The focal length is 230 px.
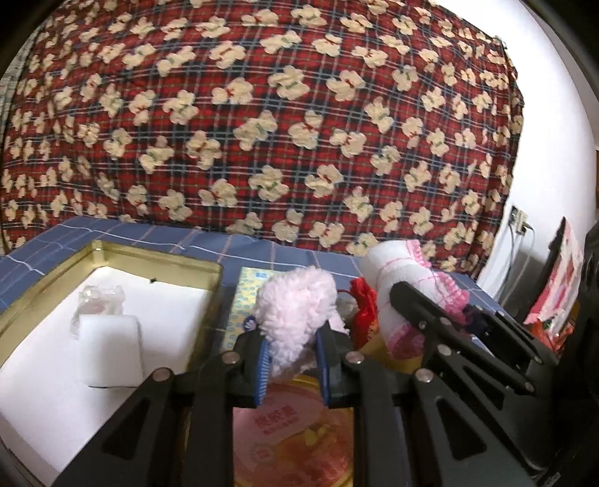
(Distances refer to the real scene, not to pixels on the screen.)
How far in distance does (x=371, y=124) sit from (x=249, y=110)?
0.244 meters

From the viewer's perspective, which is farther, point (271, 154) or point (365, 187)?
point (365, 187)

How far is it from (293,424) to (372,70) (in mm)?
538

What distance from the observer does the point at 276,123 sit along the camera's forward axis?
0.367 m

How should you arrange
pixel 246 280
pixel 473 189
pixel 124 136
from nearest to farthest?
pixel 246 280 → pixel 124 136 → pixel 473 189

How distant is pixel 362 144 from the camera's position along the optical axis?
0.409 m

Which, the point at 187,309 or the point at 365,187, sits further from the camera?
the point at 365,187

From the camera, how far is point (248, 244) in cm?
44.2

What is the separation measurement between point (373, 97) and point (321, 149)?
16.5cm

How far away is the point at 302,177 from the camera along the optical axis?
42.7cm

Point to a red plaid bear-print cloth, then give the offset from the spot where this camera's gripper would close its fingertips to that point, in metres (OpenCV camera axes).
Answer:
[285,124], offset (-0.014, -0.277, 0.240)

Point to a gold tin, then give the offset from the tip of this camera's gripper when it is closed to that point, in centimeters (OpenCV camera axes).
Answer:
(157, 259), offset (-16.4, -3.1, 11.4)

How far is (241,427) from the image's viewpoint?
9.3 centimetres

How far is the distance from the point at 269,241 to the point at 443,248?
0.481m

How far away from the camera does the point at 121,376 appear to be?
0.113m

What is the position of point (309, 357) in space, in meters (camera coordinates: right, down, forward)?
(0.007, 0.046, 0.096)

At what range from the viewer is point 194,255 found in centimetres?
35.6

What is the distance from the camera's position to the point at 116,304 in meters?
0.194

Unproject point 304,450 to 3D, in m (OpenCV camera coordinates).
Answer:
(0.006, 0.100, 0.086)
